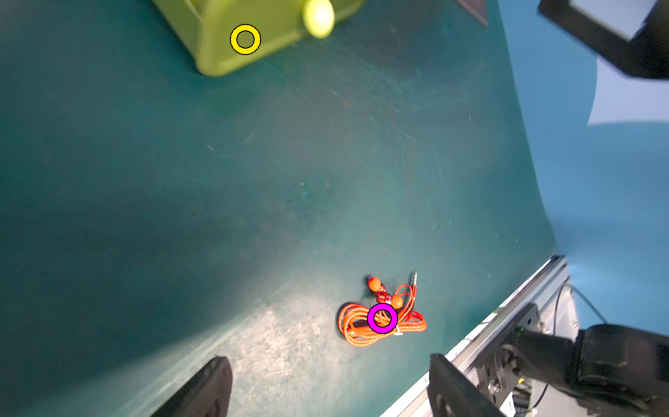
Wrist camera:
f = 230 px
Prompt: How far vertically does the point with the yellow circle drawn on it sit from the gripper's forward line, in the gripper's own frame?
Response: Up: 12 cm

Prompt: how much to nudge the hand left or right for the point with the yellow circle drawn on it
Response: Left: 6 cm

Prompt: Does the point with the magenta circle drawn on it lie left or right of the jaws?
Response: Right

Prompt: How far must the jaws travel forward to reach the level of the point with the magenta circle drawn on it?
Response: 9 cm

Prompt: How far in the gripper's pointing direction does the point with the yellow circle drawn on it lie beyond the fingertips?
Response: 12 cm

